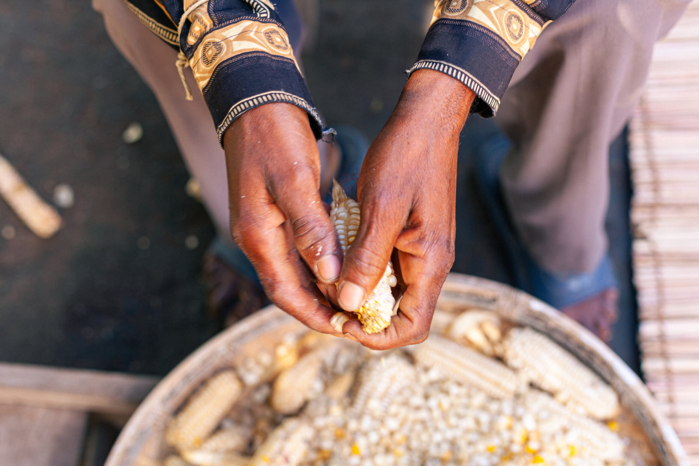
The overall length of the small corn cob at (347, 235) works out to 10.0 cm.
